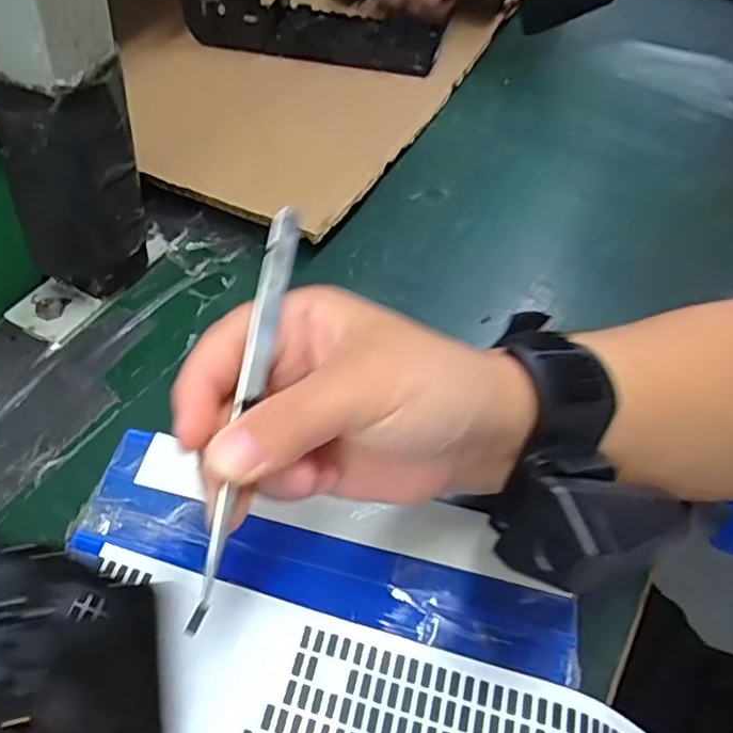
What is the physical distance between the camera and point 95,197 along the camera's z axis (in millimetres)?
304

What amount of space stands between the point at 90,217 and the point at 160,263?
7.5 centimetres

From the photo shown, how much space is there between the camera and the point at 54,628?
0.182 m

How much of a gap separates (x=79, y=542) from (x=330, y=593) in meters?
0.107

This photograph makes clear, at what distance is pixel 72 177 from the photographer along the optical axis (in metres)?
0.290

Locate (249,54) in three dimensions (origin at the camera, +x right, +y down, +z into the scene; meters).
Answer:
(-0.104, -0.252, 0.564)

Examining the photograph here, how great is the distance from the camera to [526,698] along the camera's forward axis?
0.758ft

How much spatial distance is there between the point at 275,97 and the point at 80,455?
0.389 meters

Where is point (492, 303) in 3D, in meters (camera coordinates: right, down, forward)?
(0.068, -0.032, 0.403)

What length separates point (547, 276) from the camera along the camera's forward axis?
431 millimetres

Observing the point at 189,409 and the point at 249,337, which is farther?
the point at 249,337

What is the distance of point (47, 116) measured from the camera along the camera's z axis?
26.9 centimetres

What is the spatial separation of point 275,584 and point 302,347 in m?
0.102

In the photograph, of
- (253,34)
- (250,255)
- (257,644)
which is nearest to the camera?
(257,644)

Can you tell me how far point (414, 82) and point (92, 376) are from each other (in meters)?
0.384

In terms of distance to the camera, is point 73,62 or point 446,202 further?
point 446,202

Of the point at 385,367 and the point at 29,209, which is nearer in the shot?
the point at 385,367

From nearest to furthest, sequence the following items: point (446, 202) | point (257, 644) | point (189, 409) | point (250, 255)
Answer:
1. point (189, 409)
2. point (257, 644)
3. point (250, 255)
4. point (446, 202)

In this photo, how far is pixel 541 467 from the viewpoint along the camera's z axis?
0.232m

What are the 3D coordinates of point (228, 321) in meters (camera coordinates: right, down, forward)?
(-0.046, -0.014, 0.208)

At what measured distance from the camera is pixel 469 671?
0.234 meters

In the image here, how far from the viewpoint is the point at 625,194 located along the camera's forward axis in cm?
53.0

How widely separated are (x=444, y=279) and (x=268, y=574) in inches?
9.14
